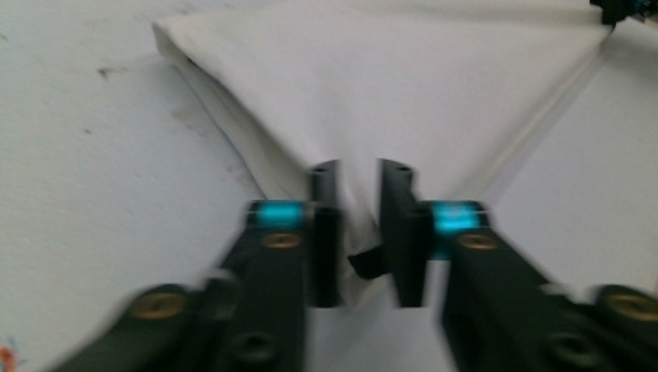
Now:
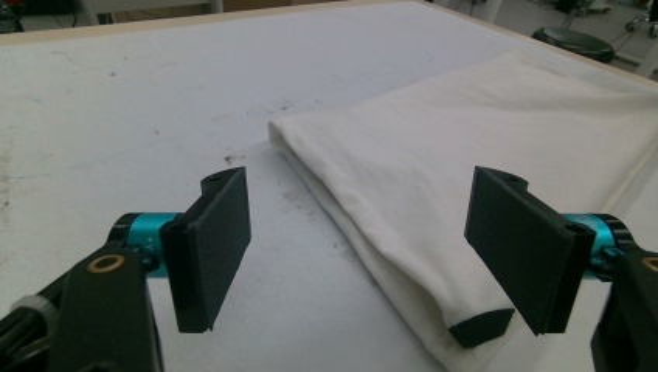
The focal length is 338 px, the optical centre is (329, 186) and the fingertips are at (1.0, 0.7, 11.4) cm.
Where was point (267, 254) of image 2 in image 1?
[144, 182]
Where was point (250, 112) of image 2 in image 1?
[139, 16]
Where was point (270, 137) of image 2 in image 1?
[158, 43]
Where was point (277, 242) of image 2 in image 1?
[157, 167]
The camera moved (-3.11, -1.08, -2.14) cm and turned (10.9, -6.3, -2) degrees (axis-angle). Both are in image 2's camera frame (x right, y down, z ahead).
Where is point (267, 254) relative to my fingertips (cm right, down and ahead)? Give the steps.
Match in image 1: (144, 182)
Lens distortion: small
Without the rotation = (144, 182) rotated by (-10.9, 6.3, 2) degrees = (187, 240)
Shift in x = 187 − 267 = -80 px
Pixels from centre = 187 − 329 = -142 px
Depth = (focal length × move right − pixels from centre × move ahead) / shift = (338 × (-3.11) − (-142) × (-2.14)) / (-80) = (-1051.18 − 303.88) / (-80) = -1355.06 / (-80) = 16.9 cm
Right of the camera = (x − centre x) × depth / focal length = (267 − 329) × 16.9 / 338 = -3.1 cm
Down from the camera = (y − centre y) × depth / focal length = (254 − 186) × 16.9 / 338 = 3.4 cm
From the fingertips = (right, down, depth) − fingertips = (-3.1, 3.4, 16.9) − (1.0, 0.7, 11.4) = (-4.1, 2.7, 5.5) cm
Is that point where the fingertips would close? no
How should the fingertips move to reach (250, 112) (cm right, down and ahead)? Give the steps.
Match in image 1: (139, 16)
Lens distortion: small
Without the rotation = (139, 16) rotated by (-10.9, 6.3, 2) degrees = (201, 92)
Shift in x = 201 − 250 = -49 px
Pixels from centre = 201 − 329 = -128 px
Depth = (focal length × move right − pixels from centre × move ahead) / shift = (338 × (-3.11) − (-128) × (-2.14)) / (-49) = (-1051.18 − 273.92) / (-49) = -1325.1 / (-49) = 27.0 cm
Right of the camera = (x − centre x) × depth / focal length = (250 − 329) × 27.0 / 338 = -6.3 cm
Down from the camera = (y − centre y) × depth / focal length = (112 − 186) × 27.0 / 338 = -5.9 cm
From the fingertips = (right, down, depth) − fingertips = (-6.3, -5.9, 27.0) − (1.0, 0.7, 11.4) = (-7.3, -6.6, 15.6) cm
Is that point where the fingertips would close? no
